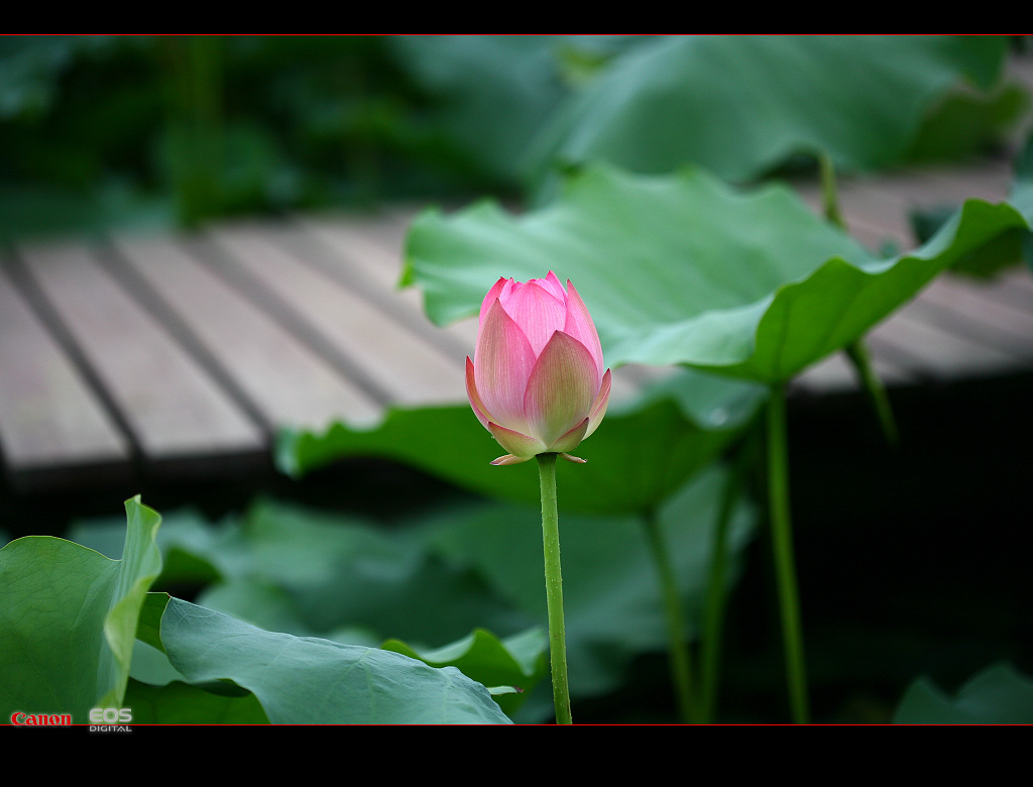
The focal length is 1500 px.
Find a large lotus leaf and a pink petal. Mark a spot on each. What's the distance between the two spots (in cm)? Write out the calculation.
Large lotus leaf: pixel (611, 454), depth ≈ 132.7 cm
Pink petal: pixel (502, 367), depth ≈ 89.1 cm
Gap across the image ≈ 11.6 cm
Depth gap = 132.7 - 89.1 = 43.6 cm
Distance = √(gap across the image² + depth gap²) = √(11.6² + 43.6²) = 45.1 cm
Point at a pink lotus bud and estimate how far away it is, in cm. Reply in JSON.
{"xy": [536, 369], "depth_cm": 88.3}
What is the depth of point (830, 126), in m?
1.682
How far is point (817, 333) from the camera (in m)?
1.163
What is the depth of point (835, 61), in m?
1.735
